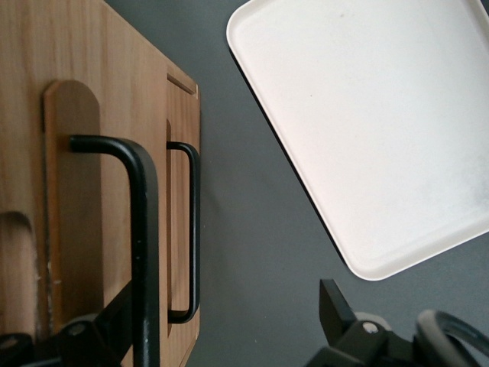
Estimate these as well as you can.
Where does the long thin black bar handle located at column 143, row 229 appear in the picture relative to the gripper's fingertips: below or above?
above
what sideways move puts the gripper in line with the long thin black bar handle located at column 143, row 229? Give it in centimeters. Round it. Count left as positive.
+3
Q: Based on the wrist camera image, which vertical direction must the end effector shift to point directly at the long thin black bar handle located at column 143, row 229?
up
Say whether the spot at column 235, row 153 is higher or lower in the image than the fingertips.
higher
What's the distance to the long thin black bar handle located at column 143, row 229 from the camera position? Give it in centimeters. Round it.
12
